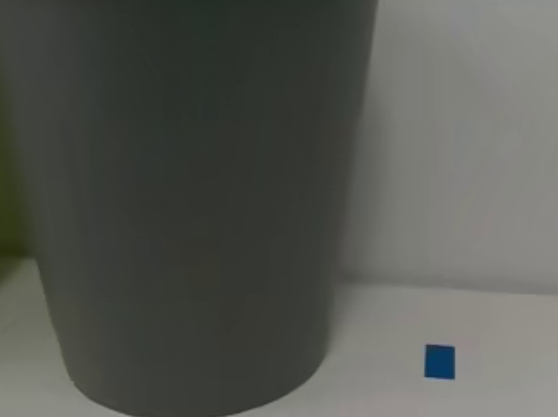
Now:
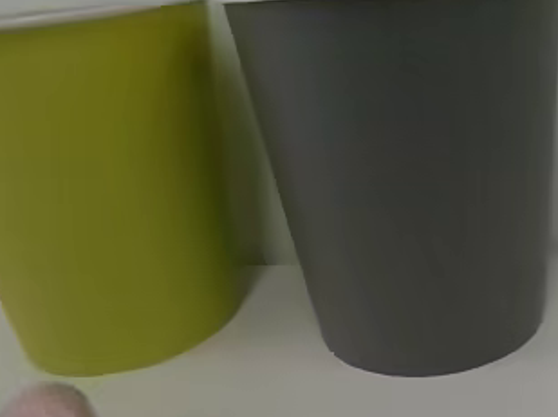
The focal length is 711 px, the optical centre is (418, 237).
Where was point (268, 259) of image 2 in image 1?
[31, 252]
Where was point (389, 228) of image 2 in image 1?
[136, 250]
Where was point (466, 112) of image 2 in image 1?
[238, 129]
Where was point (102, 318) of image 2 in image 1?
out of view
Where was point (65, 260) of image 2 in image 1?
out of view
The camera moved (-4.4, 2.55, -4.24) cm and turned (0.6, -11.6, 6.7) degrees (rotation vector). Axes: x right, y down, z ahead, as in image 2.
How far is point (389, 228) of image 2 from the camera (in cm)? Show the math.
Same point in image 1: (136, 250)
Lens distortion: small
Corrected for the turn = (136, 250) rotated by (-0.6, 11.6, -6.7) degrees = (295, 279)
Shift in x = 295 − 389 = -94 px
Pixels from centre = 295 − 418 = -123 px
Depth = (focal length × move right − pixels from centre × move ahead) / shift = (711 × (-4.4) − (-123) × (-4.24)) / (-94) = (-3128.4 − 521.52) / (-94) = -3649.92 / (-94) = 38.8 cm
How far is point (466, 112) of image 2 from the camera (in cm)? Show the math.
Same point in image 1: (238, 129)
Lens distortion: small
Corrected for the turn = (238, 129) rotated by (-0.6, 11.6, -6.7) degrees = (375, 153)
Shift in x = 375 − 466 = -91 px
Pixels from centre = 375 − 418 = -43 px
Depth = (focal length × move right − pixels from centre × move ahead) / shift = (711 × (-4.4) − (-43) × (-4.24)) / (-91) = (-3128.4 − 182.32) / (-91) = -3310.72 / (-91) = 36.4 cm
